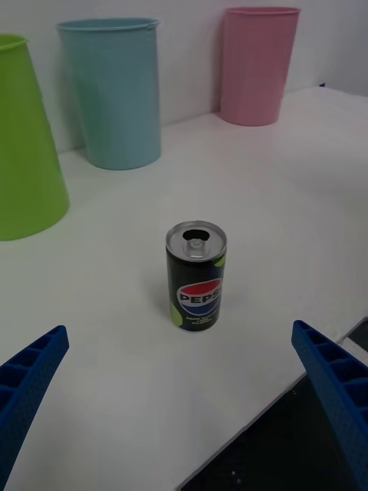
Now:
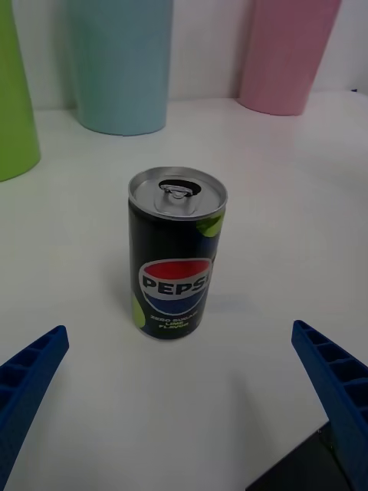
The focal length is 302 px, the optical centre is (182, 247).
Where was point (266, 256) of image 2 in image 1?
[258, 261]
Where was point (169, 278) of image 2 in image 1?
[197, 293]
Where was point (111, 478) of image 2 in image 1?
[181, 416]
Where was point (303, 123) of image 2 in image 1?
[278, 130]
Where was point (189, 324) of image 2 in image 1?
[212, 319]
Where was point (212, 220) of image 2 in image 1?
[220, 257]
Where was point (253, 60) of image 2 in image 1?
[228, 82]
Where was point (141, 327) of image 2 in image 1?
[179, 326]
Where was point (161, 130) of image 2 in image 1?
[159, 159]
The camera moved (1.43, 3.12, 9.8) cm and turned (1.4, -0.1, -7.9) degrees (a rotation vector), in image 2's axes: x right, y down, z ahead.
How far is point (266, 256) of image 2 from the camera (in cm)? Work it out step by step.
Match in image 1: (258, 261)
Lens distortion: small
Without the rotation = (258, 261) rotated by (-1.4, 0.1, 7.9) degrees = (256, 279)
Shift in y = 279 - 256 = 23 px
Pixels from centre = 279 - 247 = 32 px
Depth = (focal length * move down - pixels from centre * move ahead) / shift = (302 * 3.12 - 32 * 9.8) / 23 = (942.24 - 313.6) / 23 = 628.64 / 23 = 27.3 cm
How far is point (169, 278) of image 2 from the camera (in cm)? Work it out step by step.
Match in image 1: (197, 293)
Lens distortion: small
Without the rotation = (197, 293) rotated by (-1.4, 0.1, 7.9) degrees = (191, 302)
Shift in y = 302 - 278 = 24 px
Pixels from centre = 302 - 247 = 55 px
Depth = (focal length * move down - pixels from centre * move ahead) / shift = (302 * 3.12 - 55 * 9.8) / 24 = (942.24 - 539) / 24 = 403.24 / 24 = 16.8 cm
